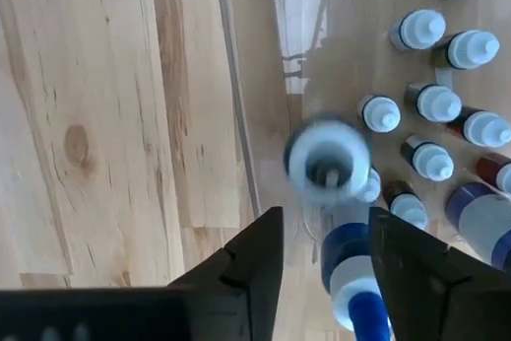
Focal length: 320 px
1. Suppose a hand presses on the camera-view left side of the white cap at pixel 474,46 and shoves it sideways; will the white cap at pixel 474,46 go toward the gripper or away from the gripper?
away from the gripper
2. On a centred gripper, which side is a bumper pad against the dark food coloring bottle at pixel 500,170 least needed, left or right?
left
